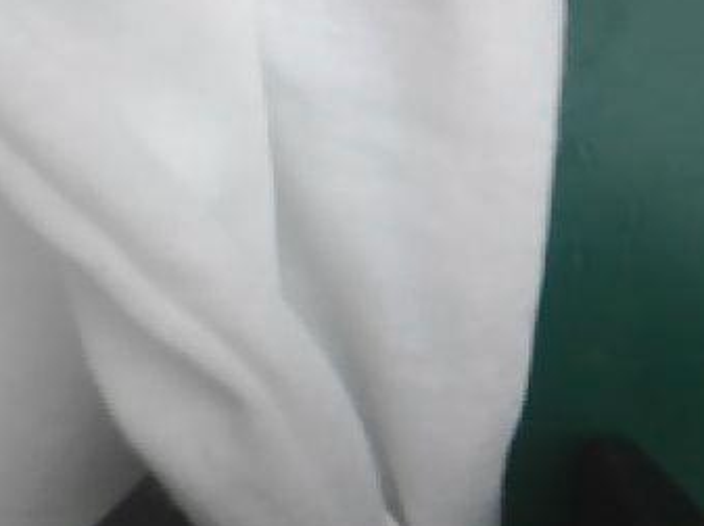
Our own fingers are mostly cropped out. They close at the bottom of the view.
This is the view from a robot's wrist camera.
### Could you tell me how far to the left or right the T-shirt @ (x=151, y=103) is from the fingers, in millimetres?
24 left

